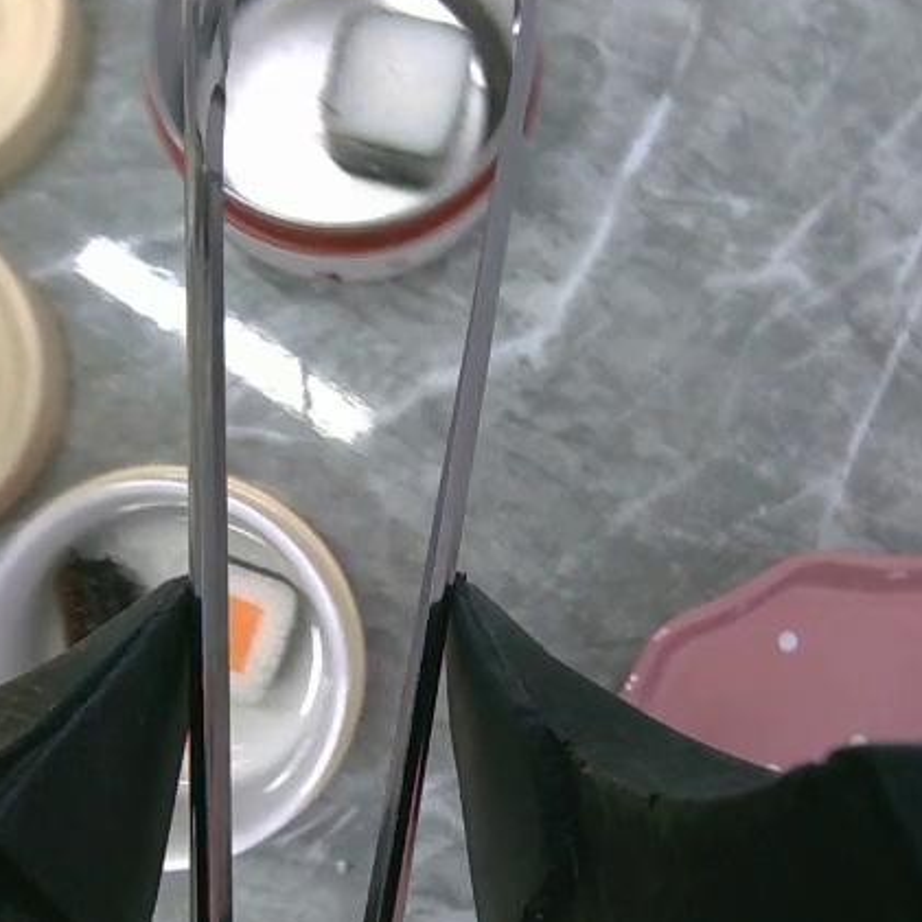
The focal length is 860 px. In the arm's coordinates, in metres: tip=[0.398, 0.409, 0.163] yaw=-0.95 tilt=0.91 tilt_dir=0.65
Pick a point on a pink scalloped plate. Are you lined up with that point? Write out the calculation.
Pink scalloped plate: at (842, 649)
Going straight down, the gripper lands at: (356, 563)
Gap right in the image ~ 0.159 m
Gap up in the image ~ -0.027 m
Image right, in the arm's axes = (cos(yaw), sin(yaw)) = (cos(-0.95), sin(-0.95)) = (0.582, -0.813)
Image up, in the arm's axes = (-sin(yaw), cos(yaw)) = (0.813, 0.582)
Move = gap right * image right + gap up * image up = 0.159 * (0.582, -0.813) + (-0.027) * (0.813, 0.582) = (0.071, -0.145) m
New position = tip + move = (0.398, 0.409) + (0.071, -0.145) = (0.469, 0.264) m
Length of the move = sqrt(0.071**2 + (-0.145)**2) = 0.161 m
Lined up (within 0.02 m)? 0.161 >= 0.02, so no
